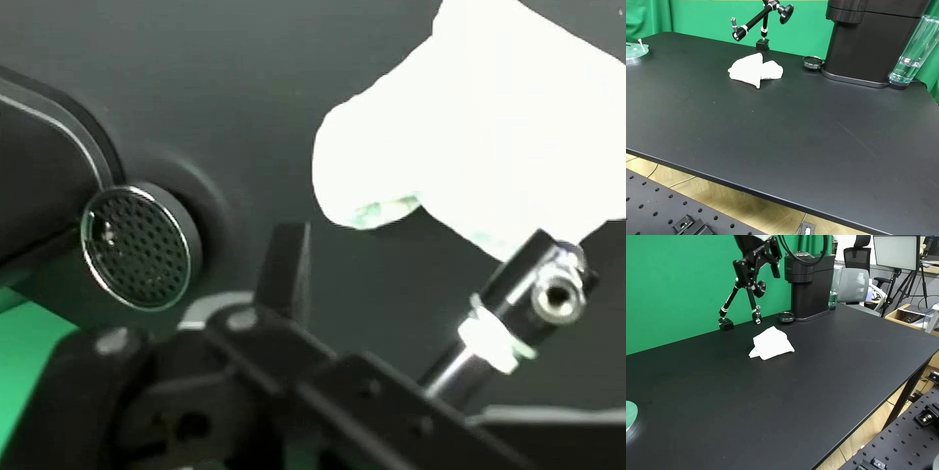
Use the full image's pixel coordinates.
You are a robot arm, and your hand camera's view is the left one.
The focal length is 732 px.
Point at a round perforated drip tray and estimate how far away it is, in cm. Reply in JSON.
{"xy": [140, 245], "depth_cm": 50.1}
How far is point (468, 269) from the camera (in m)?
0.455
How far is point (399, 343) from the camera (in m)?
0.490
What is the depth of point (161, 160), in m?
0.512
